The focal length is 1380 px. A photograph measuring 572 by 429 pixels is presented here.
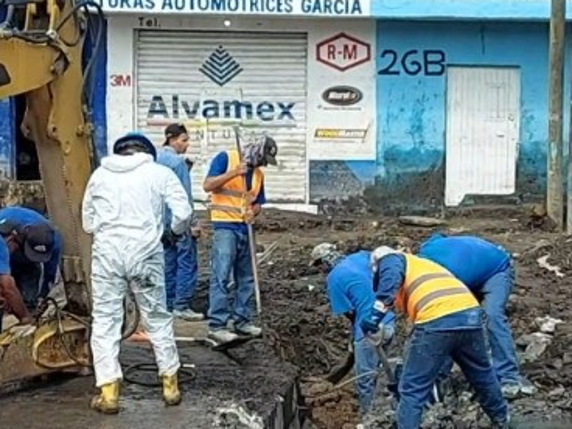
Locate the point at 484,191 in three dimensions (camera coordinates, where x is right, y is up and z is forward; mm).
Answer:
(3226, 371, 22400)

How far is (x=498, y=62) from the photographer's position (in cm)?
2212

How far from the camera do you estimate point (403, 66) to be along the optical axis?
73.1ft

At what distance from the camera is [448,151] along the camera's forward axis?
880 inches

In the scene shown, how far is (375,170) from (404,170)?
19.0 inches

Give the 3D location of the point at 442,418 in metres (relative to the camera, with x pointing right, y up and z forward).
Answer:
(0.94, -1.23, 8.27)

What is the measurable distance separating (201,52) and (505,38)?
16.1 ft

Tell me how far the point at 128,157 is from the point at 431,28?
45.3 feet

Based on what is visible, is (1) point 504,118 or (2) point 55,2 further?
(1) point 504,118

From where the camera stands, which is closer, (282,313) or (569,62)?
(282,313)

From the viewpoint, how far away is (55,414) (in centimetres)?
888

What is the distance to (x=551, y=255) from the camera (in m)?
15.7

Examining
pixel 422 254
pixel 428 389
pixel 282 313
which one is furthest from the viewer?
pixel 282 313

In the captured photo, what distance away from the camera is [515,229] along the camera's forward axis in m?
19.5

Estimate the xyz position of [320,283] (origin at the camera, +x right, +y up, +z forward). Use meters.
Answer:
(0.36, -0.71, 14.18)

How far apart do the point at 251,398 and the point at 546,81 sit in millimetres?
13987

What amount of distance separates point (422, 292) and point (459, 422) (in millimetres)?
1243

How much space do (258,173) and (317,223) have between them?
352 inches

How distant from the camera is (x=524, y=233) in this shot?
61.1ft

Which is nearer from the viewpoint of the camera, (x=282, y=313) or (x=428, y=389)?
(x=428, y=389)

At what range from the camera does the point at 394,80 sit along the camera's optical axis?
73.3 feet

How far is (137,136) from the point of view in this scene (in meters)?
9.35

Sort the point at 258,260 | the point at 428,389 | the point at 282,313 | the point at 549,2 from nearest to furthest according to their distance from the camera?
1. the point at 428,389
2. the point at 282,313
3. the point at 258,260
4. the point at 549,2
